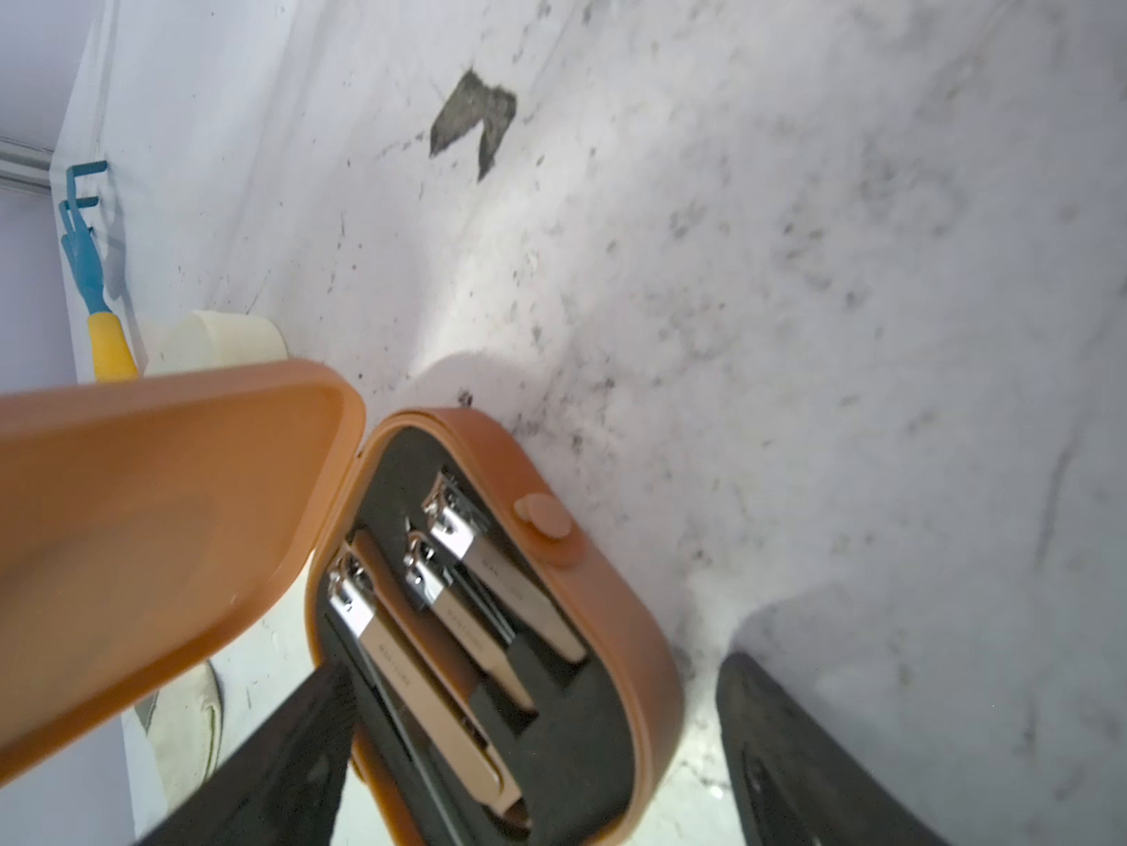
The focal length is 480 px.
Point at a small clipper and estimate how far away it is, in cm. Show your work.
Pixel: (456, 524)
Edges: (429, 494), (580, 662)
Size in pixels = √((580 − 429)² + (662 − 494)²) = 226 px
Real size ≈ 4.8 cm
Depth = focal length × real size ÷ size in pixels = 480 × 4.8 ÷ 226 = 10.2 cm
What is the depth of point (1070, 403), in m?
0.068
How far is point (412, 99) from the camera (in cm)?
14.7
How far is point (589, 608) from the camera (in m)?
0.098
